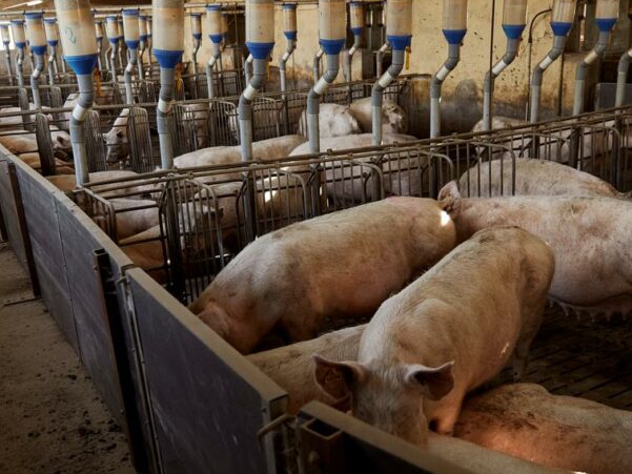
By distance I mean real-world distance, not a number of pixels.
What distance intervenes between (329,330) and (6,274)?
3785mm

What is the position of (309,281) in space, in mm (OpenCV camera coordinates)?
(-38, 275, 4276)

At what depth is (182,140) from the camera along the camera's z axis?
443 inches

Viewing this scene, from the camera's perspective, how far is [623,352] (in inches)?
184

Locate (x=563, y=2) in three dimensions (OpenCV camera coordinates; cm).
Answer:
(241, -229, 663)

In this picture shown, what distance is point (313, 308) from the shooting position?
14.1 ft

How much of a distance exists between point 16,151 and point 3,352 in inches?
200

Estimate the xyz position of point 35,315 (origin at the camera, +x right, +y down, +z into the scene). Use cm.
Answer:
(-240, 67, 595)

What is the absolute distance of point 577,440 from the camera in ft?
9.61

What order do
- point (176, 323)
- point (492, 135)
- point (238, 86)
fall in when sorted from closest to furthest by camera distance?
point (176, 323) → point (492, 135) → point (238, 86)

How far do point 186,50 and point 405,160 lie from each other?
1572 cm

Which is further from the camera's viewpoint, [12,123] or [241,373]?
[12,123]

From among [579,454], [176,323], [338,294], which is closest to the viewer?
[176,323]

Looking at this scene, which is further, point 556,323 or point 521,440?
point 556,323

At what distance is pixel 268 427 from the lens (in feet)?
5.65

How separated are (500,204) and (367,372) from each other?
109 inches

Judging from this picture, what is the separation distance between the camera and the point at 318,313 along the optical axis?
4343mm

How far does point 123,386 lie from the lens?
3389 millimetres

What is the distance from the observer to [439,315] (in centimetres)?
330

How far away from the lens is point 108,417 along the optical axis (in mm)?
4280

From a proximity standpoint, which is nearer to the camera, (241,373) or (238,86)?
(241,373)

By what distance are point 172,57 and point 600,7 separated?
456 cm

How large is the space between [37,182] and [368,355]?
9.61ft
